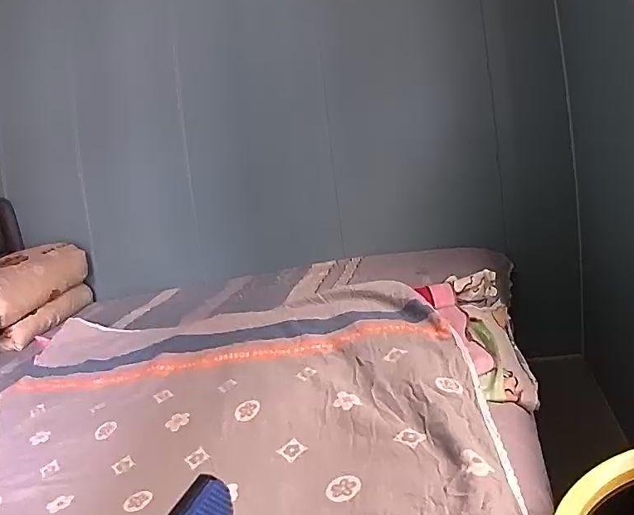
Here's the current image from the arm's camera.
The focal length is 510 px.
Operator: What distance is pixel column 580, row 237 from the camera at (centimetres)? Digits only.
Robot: 164.4
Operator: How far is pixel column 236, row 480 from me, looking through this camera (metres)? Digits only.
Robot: 0.611
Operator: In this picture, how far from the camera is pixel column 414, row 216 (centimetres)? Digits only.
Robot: 182.4
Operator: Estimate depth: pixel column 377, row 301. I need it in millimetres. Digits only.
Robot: 1062
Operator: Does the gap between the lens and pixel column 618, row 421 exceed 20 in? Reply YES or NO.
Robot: YES.
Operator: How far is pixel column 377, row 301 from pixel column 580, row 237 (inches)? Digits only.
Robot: 39.6
